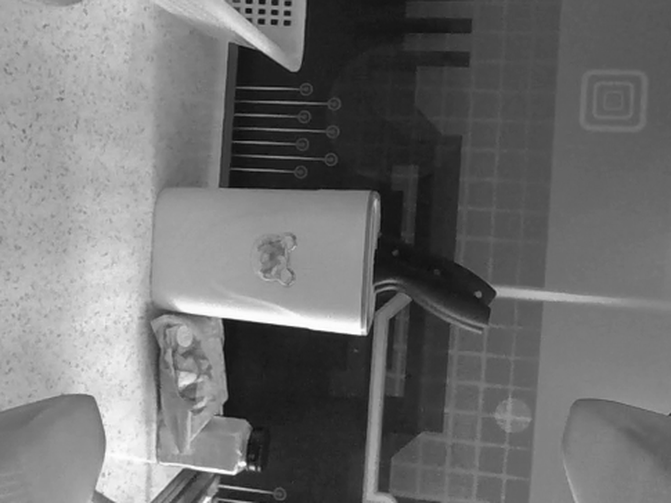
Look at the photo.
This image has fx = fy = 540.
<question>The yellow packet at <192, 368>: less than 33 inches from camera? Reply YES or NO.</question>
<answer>YES.</answer>
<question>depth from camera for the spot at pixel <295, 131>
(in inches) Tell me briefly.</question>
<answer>Close to 28.0 inches.</answer>
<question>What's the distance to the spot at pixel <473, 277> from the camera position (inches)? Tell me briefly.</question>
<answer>Approximately 21.9 inches.</answer>
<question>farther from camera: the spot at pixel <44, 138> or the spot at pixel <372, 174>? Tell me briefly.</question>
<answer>That's the spot at pixel <372, 174>.</answer>
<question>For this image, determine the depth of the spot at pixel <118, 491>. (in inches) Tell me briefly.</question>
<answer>18.4 inches, roughly.</answer>
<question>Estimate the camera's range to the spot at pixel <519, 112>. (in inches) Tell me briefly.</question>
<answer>Its depth is about 26.4 inches.</answer>
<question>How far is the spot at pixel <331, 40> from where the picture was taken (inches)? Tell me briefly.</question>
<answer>27.6 inches from the camera.</answer>
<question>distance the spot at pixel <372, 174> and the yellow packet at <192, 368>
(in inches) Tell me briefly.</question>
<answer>About 13.2 inches, straight-line.</answer>
